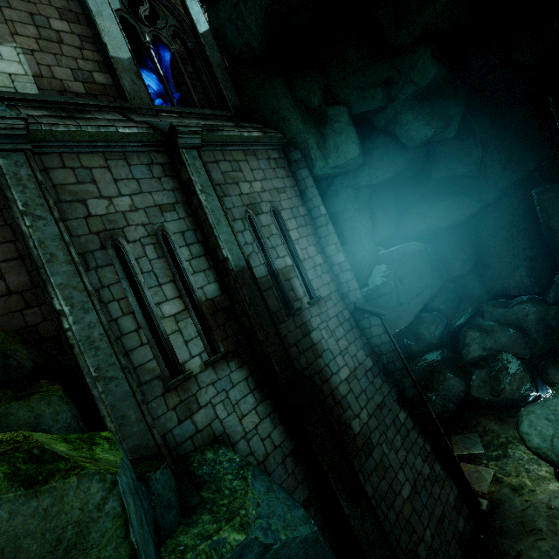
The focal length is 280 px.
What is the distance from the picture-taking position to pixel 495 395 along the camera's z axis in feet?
42.9

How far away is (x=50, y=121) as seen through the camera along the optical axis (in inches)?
203

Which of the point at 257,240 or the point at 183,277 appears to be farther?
the point at 257,240

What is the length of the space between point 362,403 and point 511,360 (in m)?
9.87

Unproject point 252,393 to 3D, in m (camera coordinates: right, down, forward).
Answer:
(-0.61, 2.61, 6.40)

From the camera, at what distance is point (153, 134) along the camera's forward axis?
6.31m

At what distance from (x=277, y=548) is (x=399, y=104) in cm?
1084

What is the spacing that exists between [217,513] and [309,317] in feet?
16.2

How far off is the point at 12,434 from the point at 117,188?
455 cm

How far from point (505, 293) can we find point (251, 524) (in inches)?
604

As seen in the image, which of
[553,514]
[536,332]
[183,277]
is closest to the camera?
[183,277]

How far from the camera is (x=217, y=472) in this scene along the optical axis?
4898 millimetres

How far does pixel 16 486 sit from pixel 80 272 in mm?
3091

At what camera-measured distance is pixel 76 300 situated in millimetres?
4414

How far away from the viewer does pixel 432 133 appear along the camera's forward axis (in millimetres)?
8688

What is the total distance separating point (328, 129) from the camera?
28.9 ft

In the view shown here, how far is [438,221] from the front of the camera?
42.5 feet

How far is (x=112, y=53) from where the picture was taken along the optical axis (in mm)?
7051

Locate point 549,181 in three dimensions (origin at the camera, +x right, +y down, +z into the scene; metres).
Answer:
(11.31, -4.11, 11.70)

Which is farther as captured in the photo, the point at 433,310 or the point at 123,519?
the point at 433,310

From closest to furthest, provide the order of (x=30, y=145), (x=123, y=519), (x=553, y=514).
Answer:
(x=123, y=519)
(x=30, y=145)
(x=553, y=514)

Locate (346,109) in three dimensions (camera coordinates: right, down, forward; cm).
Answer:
(205, -521, 857)

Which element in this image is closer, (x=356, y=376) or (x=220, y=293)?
(x=220, y=293)
